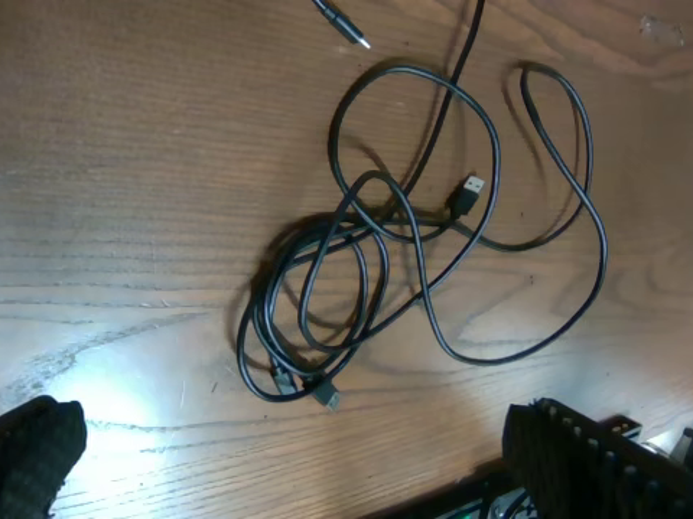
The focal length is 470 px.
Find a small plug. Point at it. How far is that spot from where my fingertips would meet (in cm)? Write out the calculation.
Where the fingertips would meet: pixel (291, 425), depth: about 9.5 cm
Small plug: pixel (464, 195), depth: about 33.6 cm
Ahead = object depth - fingertip depth = 33.6 - 9.5 = 24.1 cm
Right of the fingertips: about 12.1 cm
Down from the fingertips: about -8.0 cm
Straight-line distance = sqrt(ahead^2 + right^2 + down^2) = sqrt(24.1^2 + 12.1^2 + (-8.0)^2) = 28.1 cm
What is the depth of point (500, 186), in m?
0.365
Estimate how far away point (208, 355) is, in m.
0.275
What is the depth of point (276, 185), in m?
0.269
